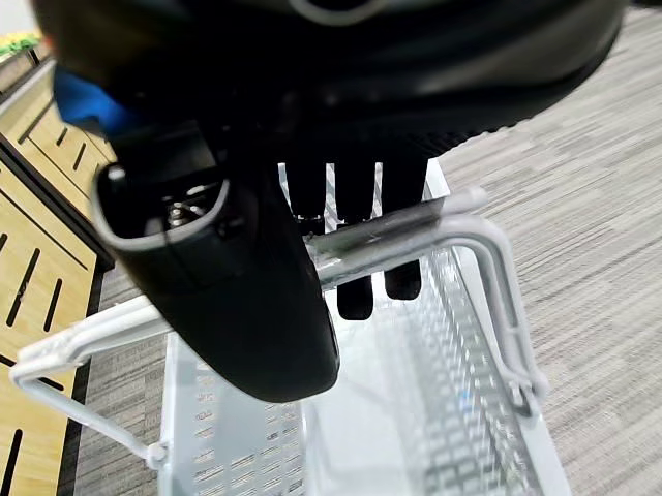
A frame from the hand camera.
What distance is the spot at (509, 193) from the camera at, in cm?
The depth is 103.7 cm.

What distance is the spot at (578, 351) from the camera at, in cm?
The depth is 65.2 cm.

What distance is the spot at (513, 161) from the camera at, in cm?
The depth is 115.3 cm.

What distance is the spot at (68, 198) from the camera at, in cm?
The depth is 111.0 cm.

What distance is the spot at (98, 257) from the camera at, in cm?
The depth is 113.8 cm.

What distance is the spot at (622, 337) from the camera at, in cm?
The depth is 64.8 cm.

